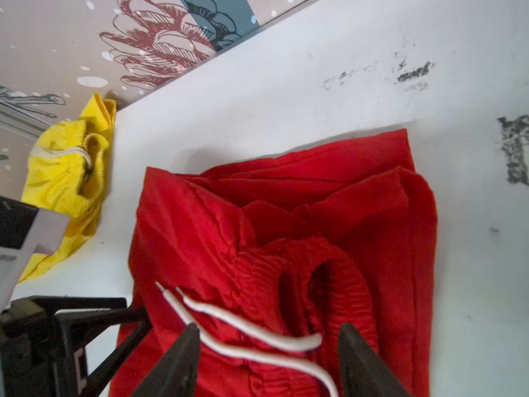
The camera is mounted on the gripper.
From the current fingertip position, the white drawstring @ (299, 344) is reached by moving 0.020 metres to the right, 0.053 metres down and 0.030 metres forward.
